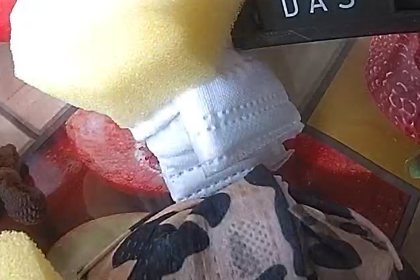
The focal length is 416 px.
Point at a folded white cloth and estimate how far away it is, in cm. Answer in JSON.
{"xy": [225, 125], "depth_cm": 10.2}
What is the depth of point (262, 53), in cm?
15.8
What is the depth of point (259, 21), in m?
0.108
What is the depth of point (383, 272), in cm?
7.7
